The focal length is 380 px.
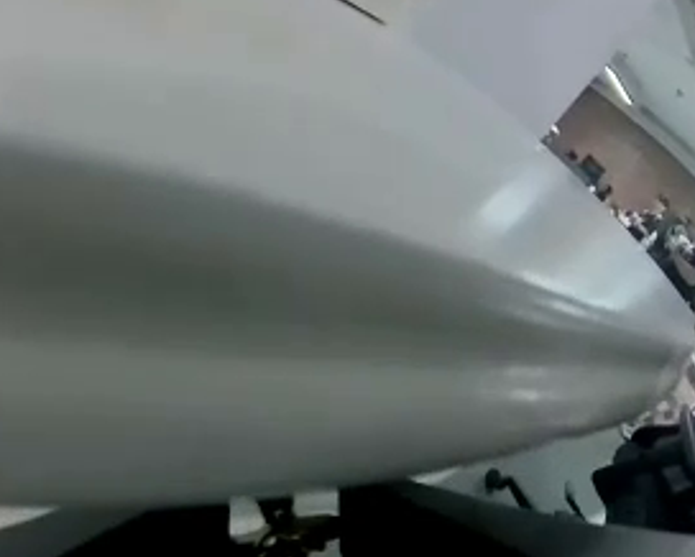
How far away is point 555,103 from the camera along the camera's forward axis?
2.409 feet

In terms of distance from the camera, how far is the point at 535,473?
1.343 metres

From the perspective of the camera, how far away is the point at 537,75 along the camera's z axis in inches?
25.72

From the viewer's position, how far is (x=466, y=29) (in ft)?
1.704

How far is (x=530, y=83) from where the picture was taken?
0.662 m

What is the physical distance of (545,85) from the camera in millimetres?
681

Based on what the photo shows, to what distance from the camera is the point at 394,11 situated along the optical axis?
305 millimetres
